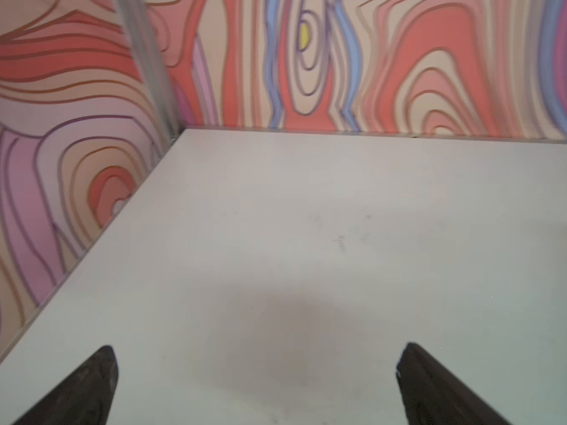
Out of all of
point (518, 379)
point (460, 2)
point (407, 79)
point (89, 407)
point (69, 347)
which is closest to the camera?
point (89, 407)

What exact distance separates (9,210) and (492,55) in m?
0.63

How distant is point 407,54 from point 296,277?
1.102 feet

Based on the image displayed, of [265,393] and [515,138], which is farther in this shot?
[515,138]

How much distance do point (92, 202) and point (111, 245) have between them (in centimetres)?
11.0

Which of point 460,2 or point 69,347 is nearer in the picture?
point 69,347

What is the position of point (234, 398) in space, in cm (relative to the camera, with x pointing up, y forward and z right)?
(-14.1, 23.0, -4.1)

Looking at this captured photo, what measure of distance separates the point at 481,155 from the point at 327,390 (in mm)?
353

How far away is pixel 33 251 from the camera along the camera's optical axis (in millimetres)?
333

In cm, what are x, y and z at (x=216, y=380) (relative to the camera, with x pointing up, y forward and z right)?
(-13.3, 24.0, -5.8)

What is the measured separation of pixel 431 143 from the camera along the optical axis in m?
0.43

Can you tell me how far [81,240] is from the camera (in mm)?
399

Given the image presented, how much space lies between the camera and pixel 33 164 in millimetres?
321

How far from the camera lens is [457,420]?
71 mm

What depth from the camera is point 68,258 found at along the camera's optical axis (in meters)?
0.38

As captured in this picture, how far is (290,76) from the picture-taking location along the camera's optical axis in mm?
464

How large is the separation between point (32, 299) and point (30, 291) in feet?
0.04

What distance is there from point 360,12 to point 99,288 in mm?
469

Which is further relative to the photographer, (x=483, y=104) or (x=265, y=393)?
(x=483, y=104)

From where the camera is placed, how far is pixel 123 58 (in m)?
0.43

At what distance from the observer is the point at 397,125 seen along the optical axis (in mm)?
479

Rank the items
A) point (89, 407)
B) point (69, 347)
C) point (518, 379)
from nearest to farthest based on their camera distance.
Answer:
point (89, 407), point (518, 379), point (69, 347)

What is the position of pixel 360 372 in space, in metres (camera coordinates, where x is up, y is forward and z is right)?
(-0.120, 0.239, 0.060)
